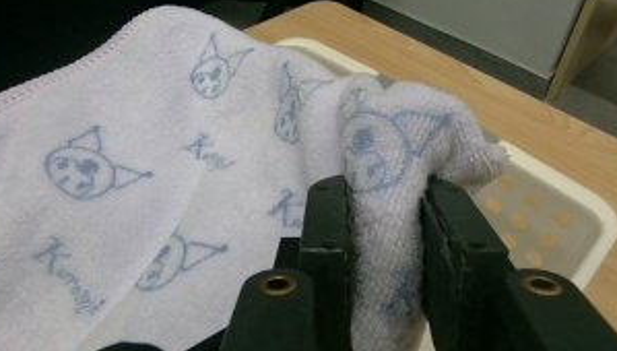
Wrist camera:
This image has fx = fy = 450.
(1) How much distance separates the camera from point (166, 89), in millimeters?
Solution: Around 169 mm.
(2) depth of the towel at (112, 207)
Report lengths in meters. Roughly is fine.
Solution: Around 0.14 m.
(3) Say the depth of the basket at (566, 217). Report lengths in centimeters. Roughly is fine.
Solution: Around 19 cm.
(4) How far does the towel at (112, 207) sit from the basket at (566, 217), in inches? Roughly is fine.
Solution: Around 7 in.
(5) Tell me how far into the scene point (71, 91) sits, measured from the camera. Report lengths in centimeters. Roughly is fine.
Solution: Around 16 cm.
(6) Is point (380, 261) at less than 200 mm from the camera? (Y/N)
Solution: Y.
